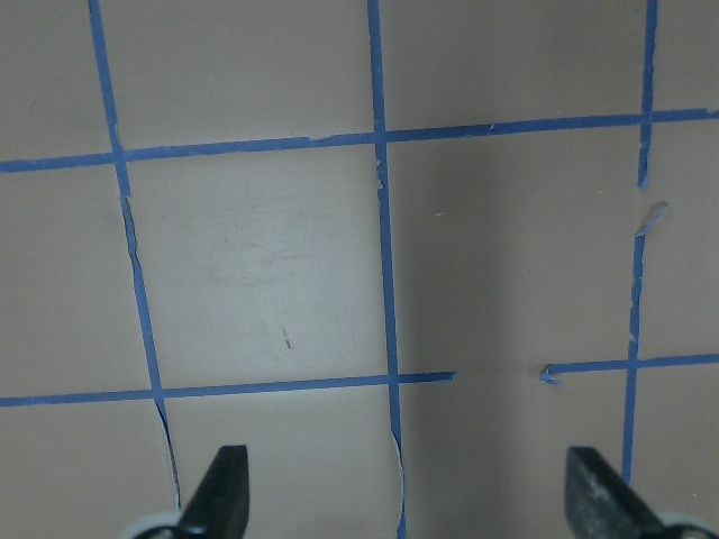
The spot at (226, 308) lies at roughly 50.9 centimetres from the camera.
The z-distance from the camera to the spot at (447, 160) is 47.7 centimetres.
The spot at (425, 358) lies at roughly 52.1 centimetres from the camera.
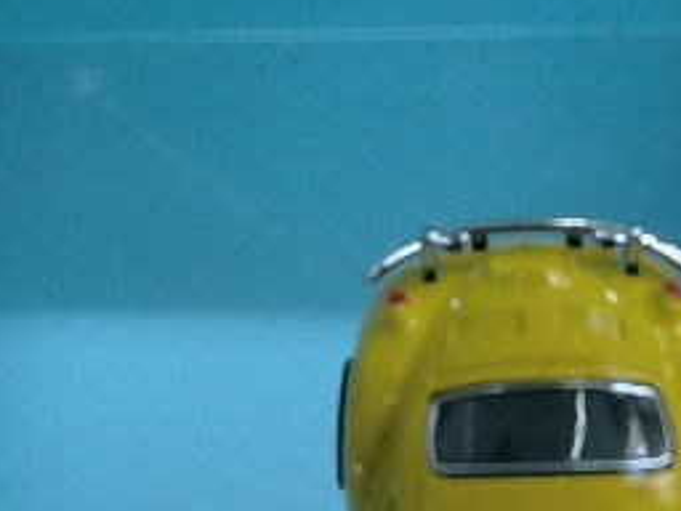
The spot at (187, 22) lies at roughly 25.3 centimetres from the camera.
The z-distance from the camera to the spot at (597, 121) is 24.8 centimetres.
The spot at (309, 403) lies at roughly 27.0 centimetres from the camera.
